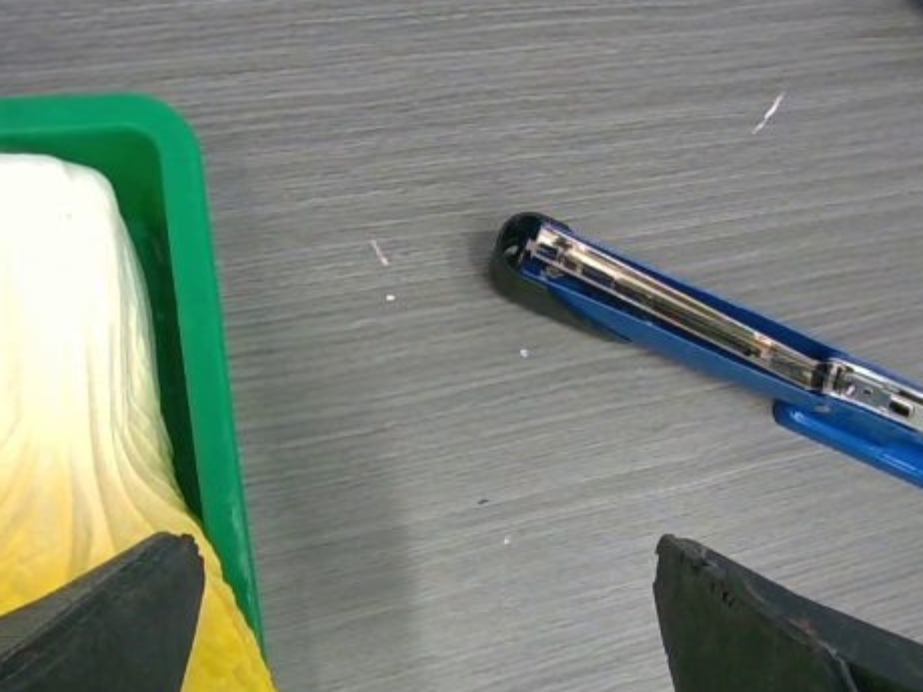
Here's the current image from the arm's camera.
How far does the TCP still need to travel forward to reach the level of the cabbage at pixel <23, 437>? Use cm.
4.6 centimetres
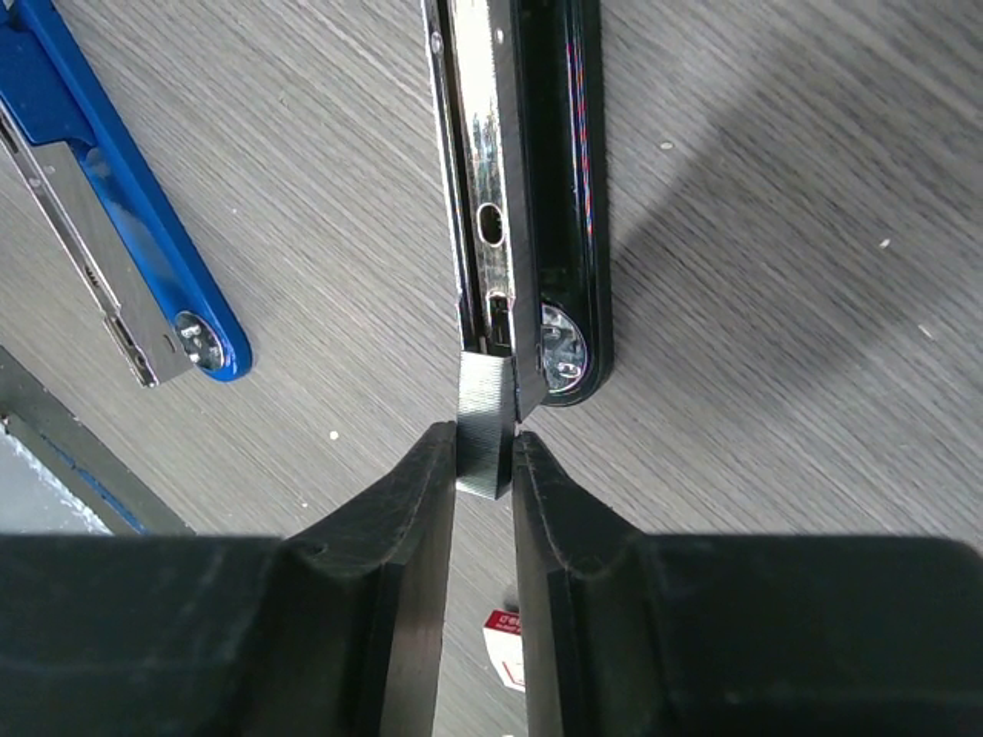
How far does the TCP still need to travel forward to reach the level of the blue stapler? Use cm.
10.5 centimetres
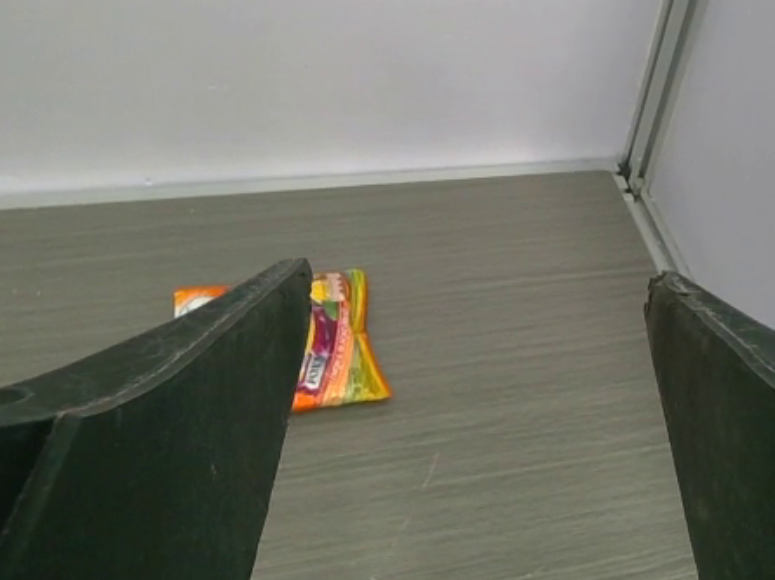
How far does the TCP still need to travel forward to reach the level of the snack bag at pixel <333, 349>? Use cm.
16.8 centimetres
